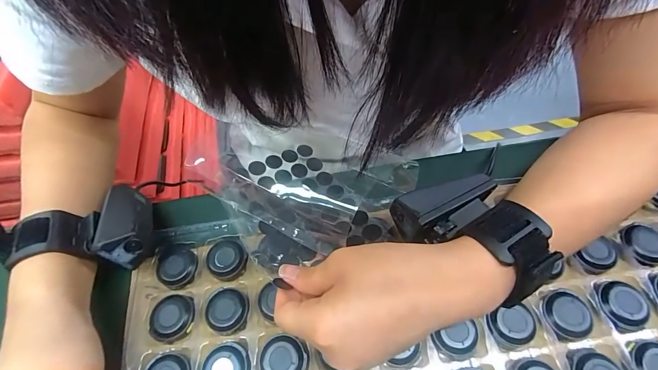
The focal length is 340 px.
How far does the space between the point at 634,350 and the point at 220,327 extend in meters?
0.261

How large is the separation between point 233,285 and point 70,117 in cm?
20.7

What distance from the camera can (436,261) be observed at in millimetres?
180

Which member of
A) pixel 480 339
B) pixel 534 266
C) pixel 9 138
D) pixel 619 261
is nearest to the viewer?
pixel 534 266

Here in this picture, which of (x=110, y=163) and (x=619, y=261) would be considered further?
(x=110, y=163)

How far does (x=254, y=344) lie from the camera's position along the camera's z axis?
0.727ft

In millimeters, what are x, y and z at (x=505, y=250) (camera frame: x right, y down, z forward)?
(90, 34, 174)

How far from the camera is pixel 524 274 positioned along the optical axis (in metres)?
0.172

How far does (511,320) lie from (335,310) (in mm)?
126

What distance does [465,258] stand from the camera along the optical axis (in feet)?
0.587

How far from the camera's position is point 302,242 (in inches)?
9.53

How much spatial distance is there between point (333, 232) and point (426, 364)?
102mm

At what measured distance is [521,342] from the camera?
0.215m

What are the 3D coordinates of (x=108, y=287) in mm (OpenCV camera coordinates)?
(-171, 80, 264)

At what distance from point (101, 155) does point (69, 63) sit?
0.098 metres

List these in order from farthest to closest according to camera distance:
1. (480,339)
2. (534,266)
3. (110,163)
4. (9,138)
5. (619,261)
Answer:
(9,138) → (110,163) → (619,261) → (480,339) → (534,266)

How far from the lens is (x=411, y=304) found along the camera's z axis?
169mm

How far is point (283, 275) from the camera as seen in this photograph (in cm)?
21.8

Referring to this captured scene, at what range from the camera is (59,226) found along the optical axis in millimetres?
230

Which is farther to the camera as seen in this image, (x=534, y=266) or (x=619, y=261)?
(x=619, y=261)

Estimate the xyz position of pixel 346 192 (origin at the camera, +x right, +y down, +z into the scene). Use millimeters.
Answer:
(14, 6, 269)

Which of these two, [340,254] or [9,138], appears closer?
[340,254]

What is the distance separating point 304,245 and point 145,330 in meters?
0.121
